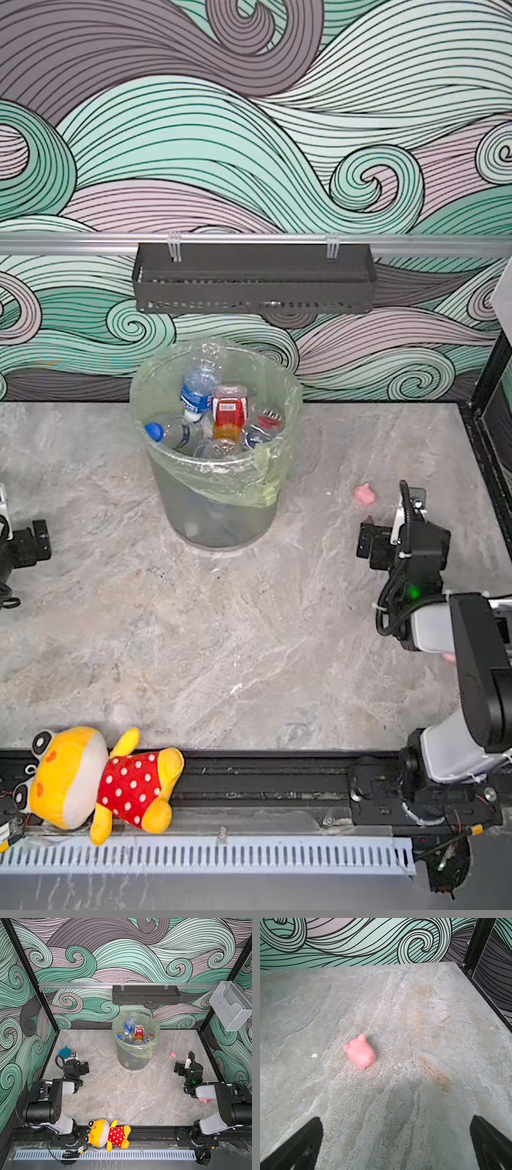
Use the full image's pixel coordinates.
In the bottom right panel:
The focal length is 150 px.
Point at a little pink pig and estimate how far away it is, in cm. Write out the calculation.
Pixel: (361, 1052)
Endpoints: (352, 1039), (369, 1065)
Size in pixels = √((369 - 352)² + (1065 - 1039)²) = 31 px
Real size ≈ 3.9 cm
Distance from the camera = focal length · real size / size in pixels = 150 · 3.9 / 31 = 18.9 cm
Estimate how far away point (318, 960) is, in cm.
38.5
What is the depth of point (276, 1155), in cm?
6.4
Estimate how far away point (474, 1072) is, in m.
0.202
